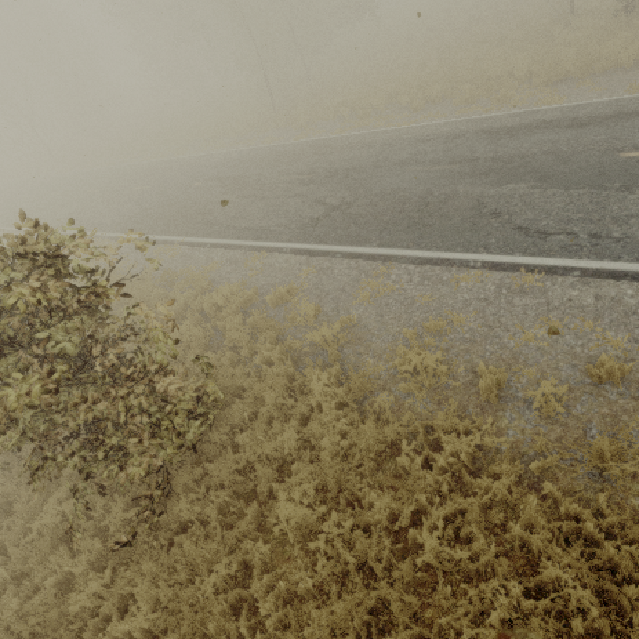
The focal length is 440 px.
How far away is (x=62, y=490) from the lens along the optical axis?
807 centimetres

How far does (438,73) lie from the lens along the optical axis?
18397 millimetres

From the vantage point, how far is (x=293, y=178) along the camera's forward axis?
1485 cm

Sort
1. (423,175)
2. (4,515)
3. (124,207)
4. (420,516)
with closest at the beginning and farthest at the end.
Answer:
1. (420,516)
2. (4,515)
3. (423,175)
4. (124,207)

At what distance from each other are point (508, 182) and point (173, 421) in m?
8.75

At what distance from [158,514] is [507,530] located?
4.96m

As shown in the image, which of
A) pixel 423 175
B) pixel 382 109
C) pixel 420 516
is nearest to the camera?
pixel 420 516

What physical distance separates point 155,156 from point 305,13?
13.0 m

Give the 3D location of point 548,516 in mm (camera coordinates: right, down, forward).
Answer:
(2466, 2106, 5001)

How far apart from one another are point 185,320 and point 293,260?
312 centimetres

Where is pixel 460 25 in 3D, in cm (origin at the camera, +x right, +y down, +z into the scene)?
(795, -1669, 2402)

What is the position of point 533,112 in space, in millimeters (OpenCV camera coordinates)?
(6221, -6069, 12610)

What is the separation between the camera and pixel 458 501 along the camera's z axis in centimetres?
553

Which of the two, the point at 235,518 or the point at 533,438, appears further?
the point at 235,518

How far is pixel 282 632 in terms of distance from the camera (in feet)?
17.5

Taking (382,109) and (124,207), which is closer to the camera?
(382,109)

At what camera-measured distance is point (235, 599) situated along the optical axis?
564cm

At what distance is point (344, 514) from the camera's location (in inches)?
232

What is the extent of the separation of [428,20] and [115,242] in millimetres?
24720

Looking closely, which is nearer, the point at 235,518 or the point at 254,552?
the point at 254,552

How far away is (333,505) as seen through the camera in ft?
20.8

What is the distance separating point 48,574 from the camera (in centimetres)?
675
